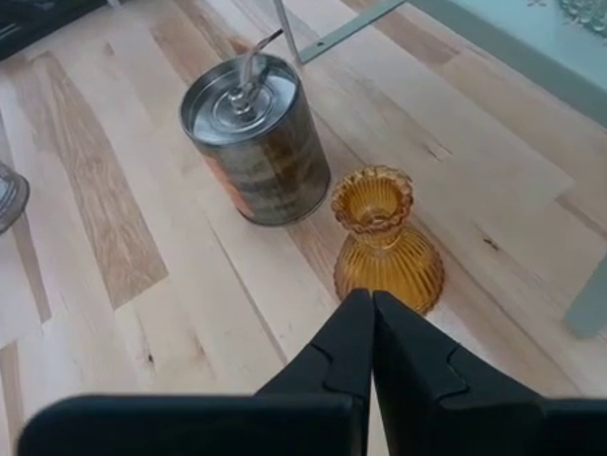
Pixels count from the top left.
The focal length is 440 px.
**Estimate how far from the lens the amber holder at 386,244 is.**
21.6 centimeters or so.

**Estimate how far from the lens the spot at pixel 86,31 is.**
52.8 centimeters or so.

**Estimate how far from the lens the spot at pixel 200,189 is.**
35.4 centimeters or so.

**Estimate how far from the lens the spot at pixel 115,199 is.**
37.3 centimeters or so.

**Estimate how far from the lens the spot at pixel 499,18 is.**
15.1 centimeters or so.

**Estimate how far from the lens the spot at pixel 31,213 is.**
39.0 centimeters or so.

